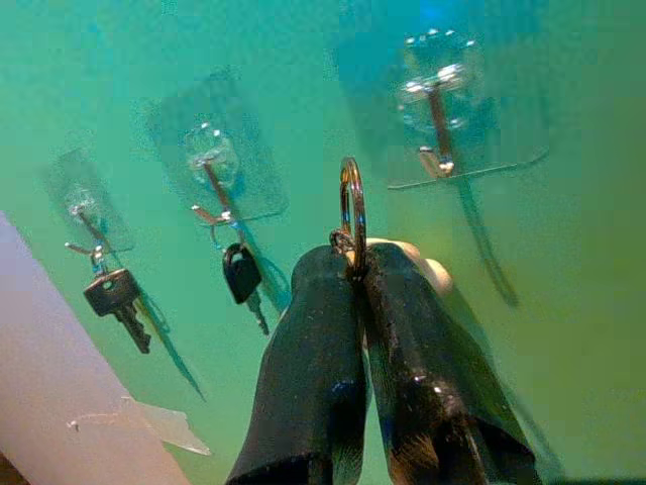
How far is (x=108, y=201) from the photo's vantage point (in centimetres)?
22.1

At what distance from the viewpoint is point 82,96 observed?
19.0 cm

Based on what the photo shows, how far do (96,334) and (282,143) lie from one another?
0.816 ft

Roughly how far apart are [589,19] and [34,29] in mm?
218

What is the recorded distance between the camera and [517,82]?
0.115m

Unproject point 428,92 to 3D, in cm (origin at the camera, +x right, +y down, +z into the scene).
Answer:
(3.2, -4.4, 12.5)

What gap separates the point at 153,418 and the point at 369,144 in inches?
12.52

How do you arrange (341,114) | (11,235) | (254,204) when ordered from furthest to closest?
(11,235)
(254,204)
(341,114)

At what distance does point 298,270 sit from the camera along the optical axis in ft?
0.307

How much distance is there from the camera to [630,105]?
4.22 inches

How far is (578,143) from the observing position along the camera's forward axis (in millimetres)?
115

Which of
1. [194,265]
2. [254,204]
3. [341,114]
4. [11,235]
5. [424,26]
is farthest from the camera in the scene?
[11,235]

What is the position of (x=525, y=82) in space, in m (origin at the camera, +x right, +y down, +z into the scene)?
(0.056, -0.043, 0.114)

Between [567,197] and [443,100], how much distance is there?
0.048 meters

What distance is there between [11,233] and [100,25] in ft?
0.670

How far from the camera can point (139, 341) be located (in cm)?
25.2

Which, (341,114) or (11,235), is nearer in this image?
(341,114)

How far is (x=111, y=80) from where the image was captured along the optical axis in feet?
0.581

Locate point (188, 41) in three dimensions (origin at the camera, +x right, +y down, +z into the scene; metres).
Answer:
(-0.051, -0.074, 0.154)

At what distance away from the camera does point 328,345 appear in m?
0.066

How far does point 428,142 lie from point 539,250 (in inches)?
2.02

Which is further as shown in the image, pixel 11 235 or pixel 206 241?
pixel 11 235

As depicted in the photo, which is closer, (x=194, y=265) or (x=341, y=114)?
(x=341, y=114)
